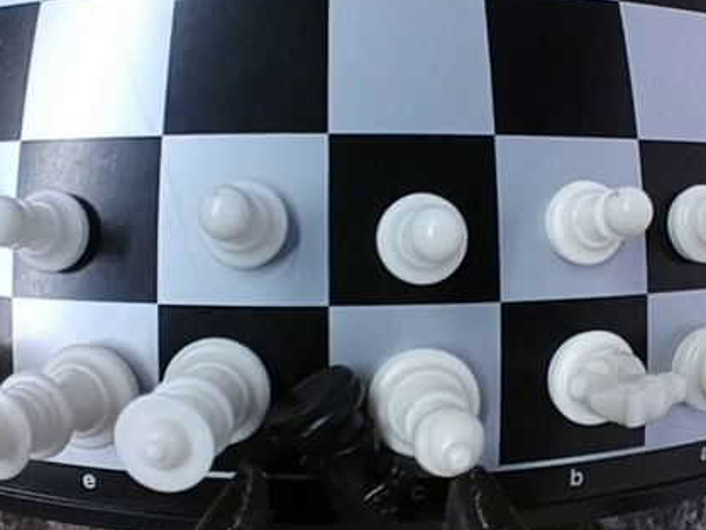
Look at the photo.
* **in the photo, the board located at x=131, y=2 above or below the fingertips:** Above.
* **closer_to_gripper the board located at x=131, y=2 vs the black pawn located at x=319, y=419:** The black pawn.
